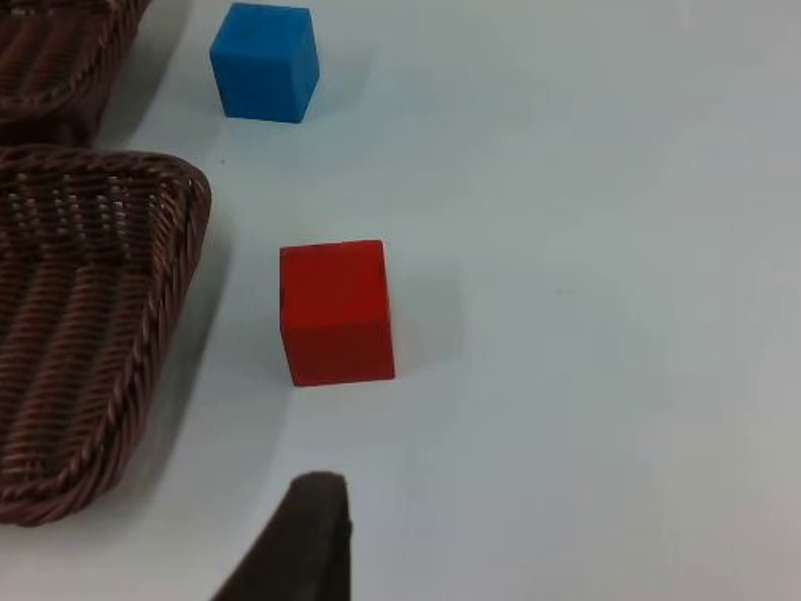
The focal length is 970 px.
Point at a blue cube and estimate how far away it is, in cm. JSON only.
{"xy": [264, 61], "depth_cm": 55.7}
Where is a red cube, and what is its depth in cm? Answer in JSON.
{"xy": [336, 314], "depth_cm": 43.3}
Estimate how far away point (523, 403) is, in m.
0.455
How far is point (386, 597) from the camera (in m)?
0.399
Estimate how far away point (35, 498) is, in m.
0.370
